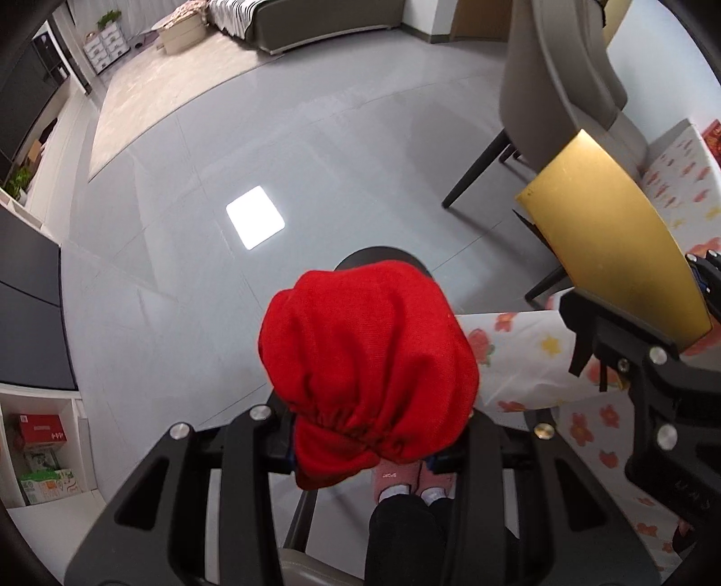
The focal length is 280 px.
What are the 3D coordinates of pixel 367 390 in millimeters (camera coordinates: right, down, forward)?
(1, 23, 64)

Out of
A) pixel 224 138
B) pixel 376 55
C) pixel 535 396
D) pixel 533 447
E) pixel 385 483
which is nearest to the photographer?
pixel 533 447

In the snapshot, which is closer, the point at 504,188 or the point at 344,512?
the point at 344,512

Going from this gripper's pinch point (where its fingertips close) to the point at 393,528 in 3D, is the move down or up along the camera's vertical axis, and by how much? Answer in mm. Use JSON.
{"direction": "down", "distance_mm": 370}

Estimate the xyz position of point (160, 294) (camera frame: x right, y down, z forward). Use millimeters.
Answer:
(-685, 7, 754)

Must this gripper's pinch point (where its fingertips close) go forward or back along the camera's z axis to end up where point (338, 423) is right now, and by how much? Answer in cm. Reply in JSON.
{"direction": "back", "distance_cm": 6.4}

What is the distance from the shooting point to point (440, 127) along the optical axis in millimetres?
989

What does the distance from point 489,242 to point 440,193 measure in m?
0.236

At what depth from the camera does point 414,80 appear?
1.100 metres

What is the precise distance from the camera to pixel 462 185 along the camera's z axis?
74.5 cm

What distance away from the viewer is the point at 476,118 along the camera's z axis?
1.026 m

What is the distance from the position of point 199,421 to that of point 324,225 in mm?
722

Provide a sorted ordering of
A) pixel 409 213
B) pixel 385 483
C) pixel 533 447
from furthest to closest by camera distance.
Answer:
pixel 409 213, pixel 385 483, pixel 533 447

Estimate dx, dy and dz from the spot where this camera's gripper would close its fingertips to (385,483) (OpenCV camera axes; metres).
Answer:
(0.059, 0.455, 0.454)

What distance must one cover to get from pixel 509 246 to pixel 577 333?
889mm

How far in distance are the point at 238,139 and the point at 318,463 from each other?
1227 mm

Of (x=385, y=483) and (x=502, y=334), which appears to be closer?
(x=502, y=334)

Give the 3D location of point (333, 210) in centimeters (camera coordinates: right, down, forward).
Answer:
(-9.3, -26.2, 85.2)

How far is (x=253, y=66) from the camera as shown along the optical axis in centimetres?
114.1

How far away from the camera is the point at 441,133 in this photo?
3.207 ft

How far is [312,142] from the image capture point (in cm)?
93.7

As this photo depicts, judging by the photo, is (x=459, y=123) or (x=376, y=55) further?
(x=376, y=55)

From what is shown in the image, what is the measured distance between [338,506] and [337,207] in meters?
0.915

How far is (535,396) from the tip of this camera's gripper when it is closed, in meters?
0.219

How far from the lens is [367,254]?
54.3cm

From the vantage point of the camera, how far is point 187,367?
698 millimetres
